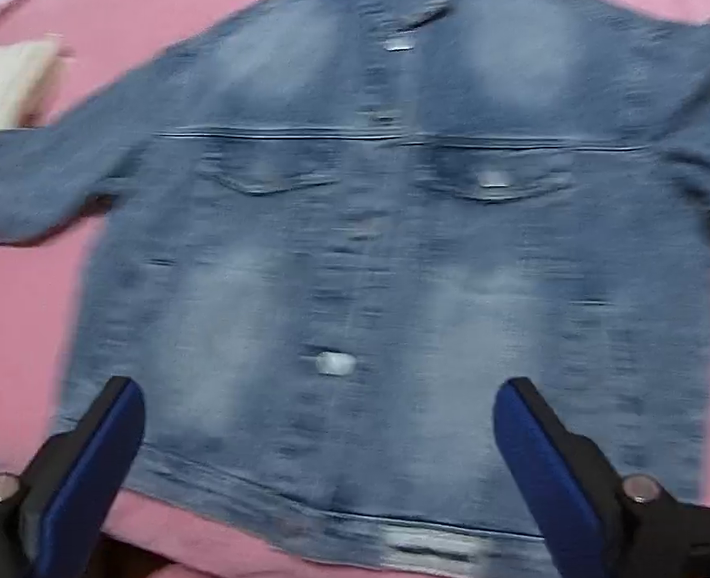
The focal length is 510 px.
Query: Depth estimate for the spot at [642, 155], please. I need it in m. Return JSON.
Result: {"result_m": 0.357}
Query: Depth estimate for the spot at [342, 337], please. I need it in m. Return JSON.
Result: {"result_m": 0.375}
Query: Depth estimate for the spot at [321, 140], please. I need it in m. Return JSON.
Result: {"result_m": 0.440}
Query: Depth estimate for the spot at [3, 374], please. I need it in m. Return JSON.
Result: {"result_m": 0.451}
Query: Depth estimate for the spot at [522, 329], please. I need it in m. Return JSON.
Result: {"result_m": 0.341}
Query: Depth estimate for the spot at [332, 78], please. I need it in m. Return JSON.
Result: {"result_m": 0.461}
